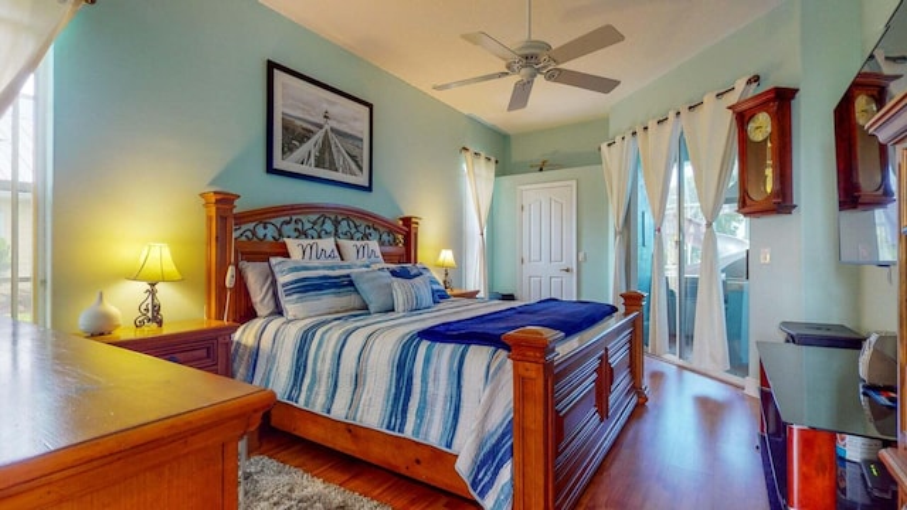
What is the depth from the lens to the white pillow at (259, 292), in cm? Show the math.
Edges: (253, 261), (268, 316)
Physical size parallel to the image plane ≈ 37.0 cm
Apparent size = sqrt((268 - 253)^2 + (316 - 261)^2) = 57 px
Focal length ≈ 440 px
Depth = focal length * physical size / apparent size = 440 * 37.0 / 57 = 285.6 cm
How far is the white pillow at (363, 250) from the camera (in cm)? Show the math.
Edges: (338, 250), (381, 251)
Physical size parallel to the image plane ≈ 34.7 cm
Apparent size = sqrt((381 - 338)^2 + (251 - 250)^2) = 43 px
Depth = focal length * physical size / apparent size = 440 * 34.7 / 43 = 355.1 cm
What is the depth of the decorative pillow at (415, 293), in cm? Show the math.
Edges: (392, 295), (432, 290)
Physical size parallel to the image plane ≈ 27.2 cm
Apparent size = sqrt((432 - 392)^2 + (295 - 290)^2) = 40 px
Depth = focal length * physical size / apparent size = 440 * 27.2 / 40 = 299.2 cm
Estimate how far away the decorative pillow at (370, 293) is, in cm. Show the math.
Edges: (372, 268), (372, 313)
Physical size parallel to the image plane ≈ 29.6 cm
Apparent size = 313 - 268 = 45 px
Depth = focal length * physical size / apparent size = 440 * 29.6 / 45 = 289.4 cm
